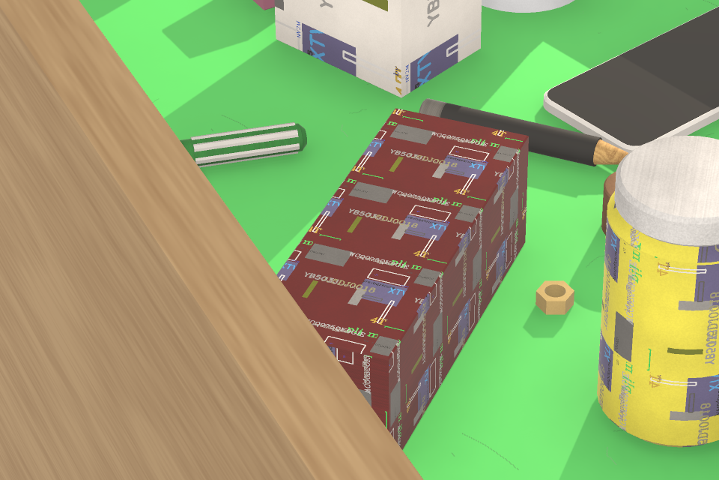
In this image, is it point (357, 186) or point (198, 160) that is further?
point (198, 160)

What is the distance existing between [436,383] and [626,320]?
107 mm

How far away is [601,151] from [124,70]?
2.276ft

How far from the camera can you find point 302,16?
4.609 ft

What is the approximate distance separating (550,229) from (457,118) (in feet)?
0.312

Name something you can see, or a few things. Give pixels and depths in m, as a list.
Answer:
- marker (537, 133): 1.325 m
- box (412, 256): 1.152 m

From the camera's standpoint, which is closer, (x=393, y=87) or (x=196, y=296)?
(x=196, y=296)

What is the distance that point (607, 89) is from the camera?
53.91 inches

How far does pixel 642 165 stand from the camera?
3.604ft

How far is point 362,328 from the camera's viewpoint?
1.109 metres

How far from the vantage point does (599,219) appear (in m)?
1.286

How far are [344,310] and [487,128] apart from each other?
0.161m

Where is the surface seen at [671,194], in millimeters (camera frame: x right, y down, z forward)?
(133, -19, 1080)

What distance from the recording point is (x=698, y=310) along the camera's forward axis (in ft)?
3.572

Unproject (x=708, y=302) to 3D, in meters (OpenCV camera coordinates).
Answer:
(0.150, 0.027, 1.087)

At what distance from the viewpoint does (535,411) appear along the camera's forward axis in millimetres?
1164

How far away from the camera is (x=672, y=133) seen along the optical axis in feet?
4.383

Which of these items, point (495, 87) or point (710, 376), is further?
point (495, 87)
